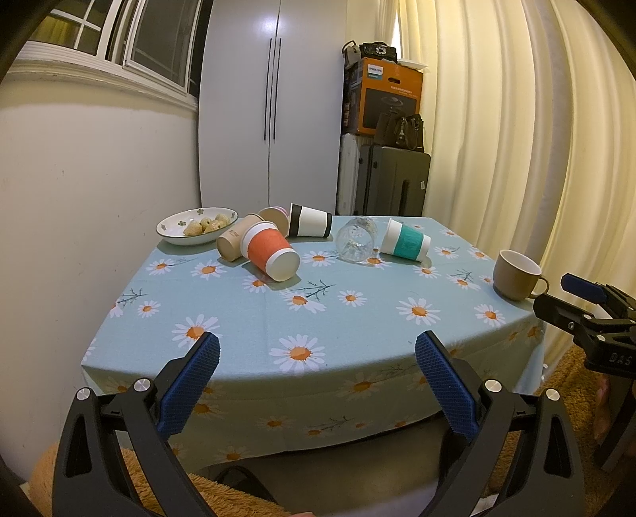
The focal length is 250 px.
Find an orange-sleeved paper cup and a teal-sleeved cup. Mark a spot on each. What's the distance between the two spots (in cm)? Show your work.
Orange-sleeved paper cup: at (263, 245), depth ~ 37.3 cm
Teal-sleeved cup: at (402, 241), depth ~ 44.6 cm
Difference across the image ~ 24.5 cm
Depth difference = 44.6 - 37.3 = 7.3 cm
Total distance = sqrt(difference across the image**2 + depth difference**2) = sqrt(24.5**2 + 7.3**2) = 25.6 cm
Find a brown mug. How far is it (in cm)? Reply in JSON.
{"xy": [517, 273], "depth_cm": 32.4}
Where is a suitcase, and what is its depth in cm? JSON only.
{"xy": [398, 173], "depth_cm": 127.3}
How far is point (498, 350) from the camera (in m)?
0.320
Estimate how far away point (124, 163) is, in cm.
60.6
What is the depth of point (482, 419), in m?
0.051
